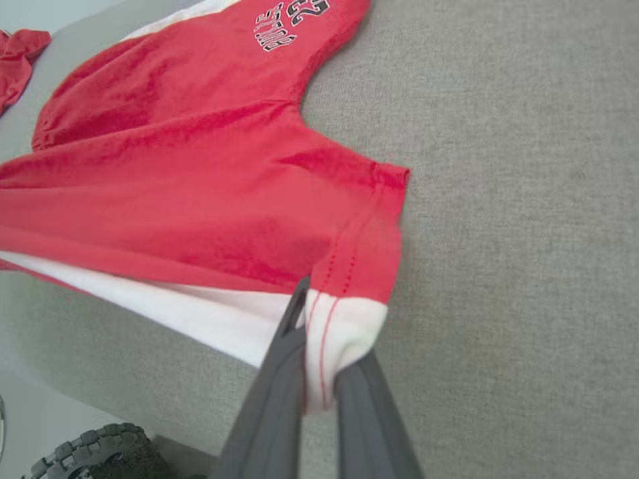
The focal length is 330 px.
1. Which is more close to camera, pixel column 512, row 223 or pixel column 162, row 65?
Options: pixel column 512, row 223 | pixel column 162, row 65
pixel column 512, row 223
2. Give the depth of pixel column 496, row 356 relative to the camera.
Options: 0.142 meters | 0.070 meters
0.142 meters
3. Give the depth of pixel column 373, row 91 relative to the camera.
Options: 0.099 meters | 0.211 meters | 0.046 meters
0.211 meters
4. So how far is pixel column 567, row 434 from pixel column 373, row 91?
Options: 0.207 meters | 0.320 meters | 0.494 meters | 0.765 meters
0.207 meters
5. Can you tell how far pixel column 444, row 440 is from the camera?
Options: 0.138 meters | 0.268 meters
0.138 meters
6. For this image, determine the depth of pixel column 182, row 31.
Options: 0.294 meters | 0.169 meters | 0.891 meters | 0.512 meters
0.294 meters
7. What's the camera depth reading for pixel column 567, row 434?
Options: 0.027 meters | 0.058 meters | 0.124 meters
0.124 meters
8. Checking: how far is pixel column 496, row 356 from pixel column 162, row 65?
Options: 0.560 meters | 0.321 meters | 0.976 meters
0.321 meters
